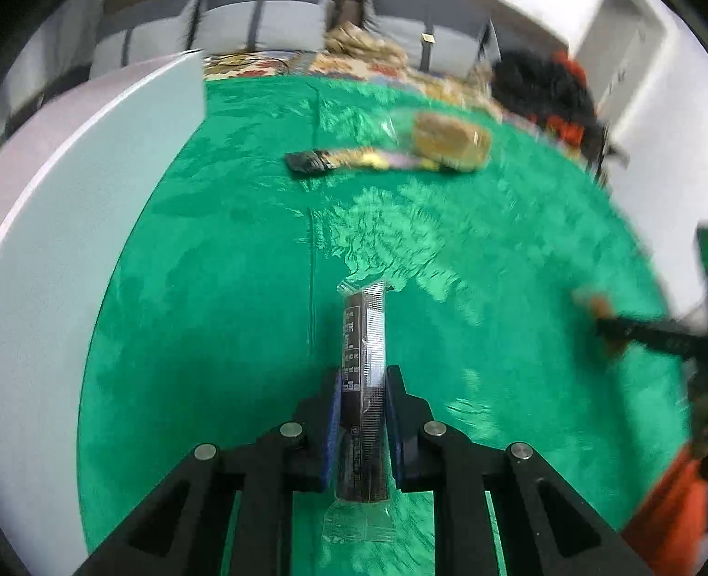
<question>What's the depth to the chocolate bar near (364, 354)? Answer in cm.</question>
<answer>11.8</answer>
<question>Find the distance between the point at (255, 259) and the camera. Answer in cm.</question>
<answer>18.2</answer>
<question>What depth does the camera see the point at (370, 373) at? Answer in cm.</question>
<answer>11.3</answer>
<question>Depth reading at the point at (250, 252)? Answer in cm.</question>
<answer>18.4</answer>
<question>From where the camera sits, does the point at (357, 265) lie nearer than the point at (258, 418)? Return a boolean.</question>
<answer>false</answer>
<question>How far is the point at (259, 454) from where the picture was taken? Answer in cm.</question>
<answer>6.3</answer>
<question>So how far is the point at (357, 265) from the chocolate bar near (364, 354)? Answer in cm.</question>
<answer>8.8</answer>
